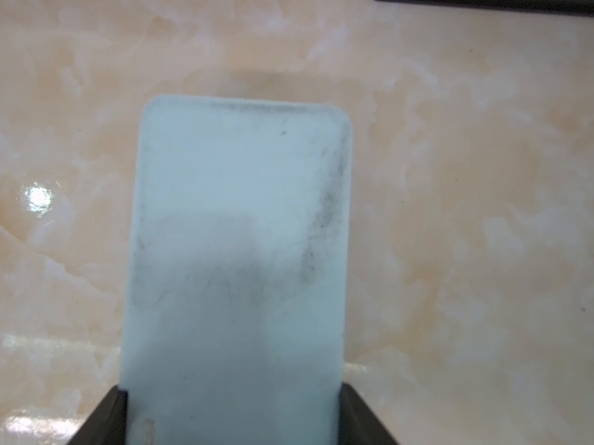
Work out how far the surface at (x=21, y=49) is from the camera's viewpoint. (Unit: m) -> 0.13 metres
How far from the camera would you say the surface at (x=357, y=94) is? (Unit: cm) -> 16 centimetres
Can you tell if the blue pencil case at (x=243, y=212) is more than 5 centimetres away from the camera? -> Yes
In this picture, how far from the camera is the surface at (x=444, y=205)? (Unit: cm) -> 16 centimetres
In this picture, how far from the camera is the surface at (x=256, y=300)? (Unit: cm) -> 9 centimetres
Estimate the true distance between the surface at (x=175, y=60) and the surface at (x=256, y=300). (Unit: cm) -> 12 centimetres
